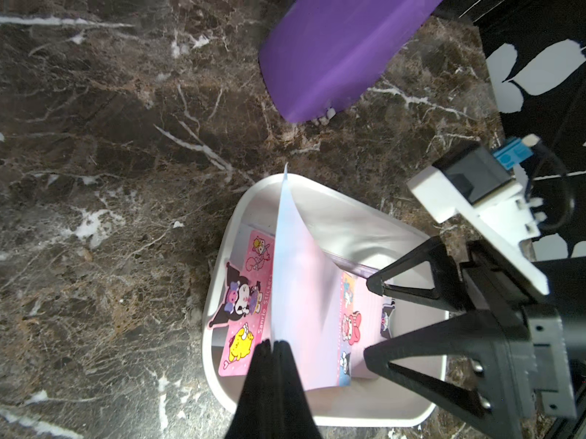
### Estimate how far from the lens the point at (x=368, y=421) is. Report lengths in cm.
Roughly 21.2 centimetres.

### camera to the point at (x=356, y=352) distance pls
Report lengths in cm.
The camera is 27.8 centimetres from the point at (x=356, y=352).

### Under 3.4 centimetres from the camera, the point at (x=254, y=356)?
no

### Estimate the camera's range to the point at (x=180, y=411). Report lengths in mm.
Its depth is about 197 millimetres.

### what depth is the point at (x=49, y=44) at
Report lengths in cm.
Close to 17.3 centimetres.

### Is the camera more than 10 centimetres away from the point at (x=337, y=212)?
yes

